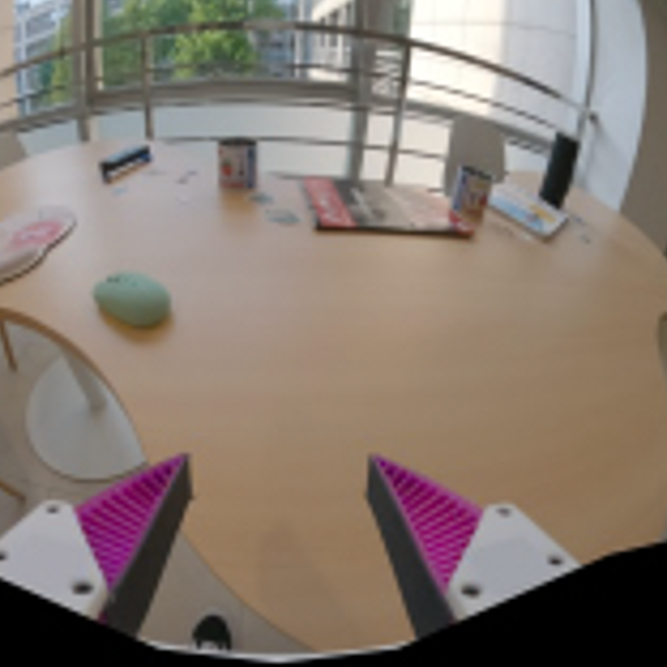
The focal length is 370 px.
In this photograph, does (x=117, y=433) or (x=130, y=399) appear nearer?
(x=130, y=399)

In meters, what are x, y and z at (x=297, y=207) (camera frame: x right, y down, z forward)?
(-0.055, -0.203, 0.578)

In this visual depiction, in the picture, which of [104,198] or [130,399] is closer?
[130,399]

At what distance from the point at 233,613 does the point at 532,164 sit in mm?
2792

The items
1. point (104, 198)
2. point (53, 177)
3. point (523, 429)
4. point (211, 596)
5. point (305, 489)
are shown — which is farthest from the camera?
point (211, 596)

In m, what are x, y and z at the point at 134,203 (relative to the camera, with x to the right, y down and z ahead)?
(-0.330, -0.222, 0.541)

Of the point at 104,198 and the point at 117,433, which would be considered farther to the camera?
the point at 117,433

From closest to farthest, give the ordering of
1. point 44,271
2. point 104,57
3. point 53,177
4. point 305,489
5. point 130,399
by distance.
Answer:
point 305,489 → point 130,399 → point 44,271 → point 53,177 → point 104,57

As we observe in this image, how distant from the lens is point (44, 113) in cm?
137.3

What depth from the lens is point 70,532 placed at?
0.07 m

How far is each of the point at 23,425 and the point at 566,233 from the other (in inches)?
67.20

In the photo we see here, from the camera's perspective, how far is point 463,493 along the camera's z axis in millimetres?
266

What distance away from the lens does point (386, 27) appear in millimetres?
1400

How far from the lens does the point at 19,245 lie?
0.40 metres

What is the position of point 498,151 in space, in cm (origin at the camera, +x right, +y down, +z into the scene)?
(82.0, -84.6, 151.0)

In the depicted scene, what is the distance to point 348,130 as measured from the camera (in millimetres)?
1813

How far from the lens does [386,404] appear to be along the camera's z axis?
322 mm

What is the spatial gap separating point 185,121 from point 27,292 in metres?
1.68

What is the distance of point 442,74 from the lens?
156.8cm

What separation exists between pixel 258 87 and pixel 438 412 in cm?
189.1

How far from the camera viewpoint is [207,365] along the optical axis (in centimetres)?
32.2

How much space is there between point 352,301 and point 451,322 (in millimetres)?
117

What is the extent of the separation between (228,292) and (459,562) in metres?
0.37
